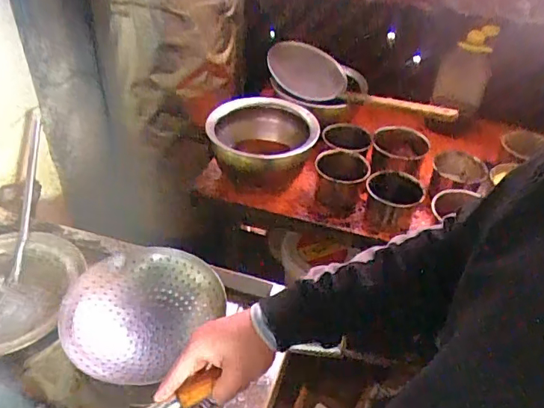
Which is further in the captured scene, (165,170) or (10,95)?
(165,170)

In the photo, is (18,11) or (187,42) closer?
(18,11)

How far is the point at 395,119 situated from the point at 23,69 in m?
0.995

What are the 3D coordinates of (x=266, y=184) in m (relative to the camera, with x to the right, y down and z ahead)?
(-0.015, -0.051, 1.291)

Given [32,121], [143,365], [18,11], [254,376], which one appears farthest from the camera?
[32,121]

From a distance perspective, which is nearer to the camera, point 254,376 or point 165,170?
point 254,376

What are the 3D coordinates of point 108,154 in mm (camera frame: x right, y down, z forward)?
(-505, -154, 1497)

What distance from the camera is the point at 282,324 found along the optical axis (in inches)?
25.92

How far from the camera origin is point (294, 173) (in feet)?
4.329

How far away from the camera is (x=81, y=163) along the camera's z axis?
1.440m

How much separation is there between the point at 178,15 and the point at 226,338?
0.823 metres

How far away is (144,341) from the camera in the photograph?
90.1cm

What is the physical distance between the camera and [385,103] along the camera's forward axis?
4.346 ft

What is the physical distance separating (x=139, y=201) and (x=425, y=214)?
940 millimetres

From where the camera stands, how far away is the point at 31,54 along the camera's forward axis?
121.6 cm

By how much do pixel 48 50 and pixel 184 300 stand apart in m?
0.753

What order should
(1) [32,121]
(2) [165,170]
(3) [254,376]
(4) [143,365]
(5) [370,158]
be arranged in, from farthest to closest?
(2) [165,170] → (5) [370,158] → (1) [32,121] → (4) [143,365] → (3) [254,376]

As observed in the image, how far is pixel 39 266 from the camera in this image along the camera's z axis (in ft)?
3.172

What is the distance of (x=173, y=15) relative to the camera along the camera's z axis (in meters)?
1.081

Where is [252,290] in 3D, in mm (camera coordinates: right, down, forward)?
(-41, 180, 1008)

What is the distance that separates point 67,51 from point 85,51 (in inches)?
1.97

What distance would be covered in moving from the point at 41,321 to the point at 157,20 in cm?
68.3

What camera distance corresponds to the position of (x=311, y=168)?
4.383ft
